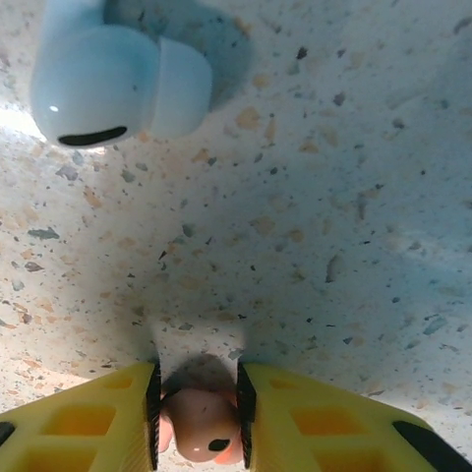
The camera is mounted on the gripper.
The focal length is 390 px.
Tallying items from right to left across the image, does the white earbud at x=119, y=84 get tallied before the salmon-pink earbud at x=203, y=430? no
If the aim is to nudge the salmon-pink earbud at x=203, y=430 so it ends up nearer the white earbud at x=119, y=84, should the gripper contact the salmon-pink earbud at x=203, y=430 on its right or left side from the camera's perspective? right
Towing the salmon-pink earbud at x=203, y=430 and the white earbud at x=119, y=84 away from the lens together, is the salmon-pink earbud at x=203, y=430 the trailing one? no
